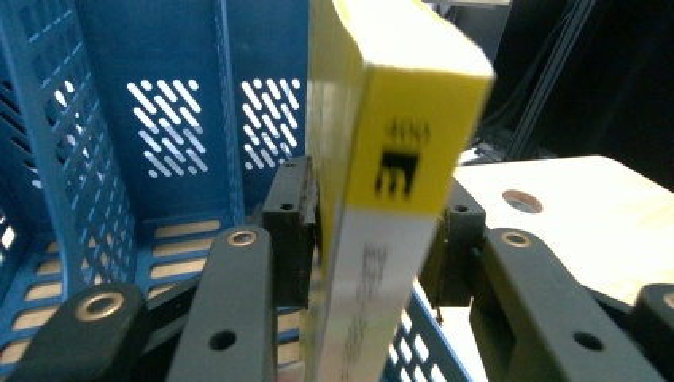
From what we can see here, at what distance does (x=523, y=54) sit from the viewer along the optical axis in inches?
59.61

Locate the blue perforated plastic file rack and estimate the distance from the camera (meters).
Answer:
[120,159], 0.270 meters

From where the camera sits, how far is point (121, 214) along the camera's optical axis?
10.16 inches

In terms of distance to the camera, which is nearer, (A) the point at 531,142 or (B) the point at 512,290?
(B) the point at 512,290

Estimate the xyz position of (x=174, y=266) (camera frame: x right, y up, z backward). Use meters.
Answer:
(-0.137, -0.065, -0.290)

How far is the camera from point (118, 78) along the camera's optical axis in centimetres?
24.7

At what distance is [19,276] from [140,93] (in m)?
0.17

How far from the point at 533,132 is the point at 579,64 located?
0.991 ft

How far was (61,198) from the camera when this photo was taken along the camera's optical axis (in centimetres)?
16.0

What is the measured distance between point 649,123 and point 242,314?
159.6cm

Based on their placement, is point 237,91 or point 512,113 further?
point 512,113

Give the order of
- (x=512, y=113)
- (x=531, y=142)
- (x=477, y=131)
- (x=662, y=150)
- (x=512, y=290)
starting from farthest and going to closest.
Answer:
(x=477, y=131) → (x=512, y=113) → (x=531, y=142) → (x=662, y=150) → (x=512, y=290)

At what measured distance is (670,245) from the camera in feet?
1.26

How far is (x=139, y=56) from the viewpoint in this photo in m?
0.24

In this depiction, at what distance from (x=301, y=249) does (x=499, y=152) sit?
74.30 inches

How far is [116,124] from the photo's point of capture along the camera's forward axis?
26.4 centimetres

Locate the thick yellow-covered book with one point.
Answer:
[382,159]

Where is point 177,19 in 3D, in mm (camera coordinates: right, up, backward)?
(-110, 118, -237)

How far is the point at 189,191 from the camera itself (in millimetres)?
322
